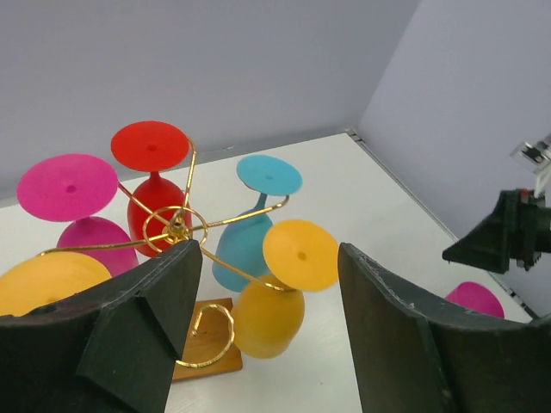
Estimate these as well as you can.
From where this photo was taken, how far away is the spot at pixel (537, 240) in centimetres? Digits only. 39.3
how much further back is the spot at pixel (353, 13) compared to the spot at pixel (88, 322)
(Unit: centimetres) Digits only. 71.1
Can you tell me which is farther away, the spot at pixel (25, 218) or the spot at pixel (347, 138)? spot at pixel (347, 138)
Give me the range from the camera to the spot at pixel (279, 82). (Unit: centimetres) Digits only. 81.8
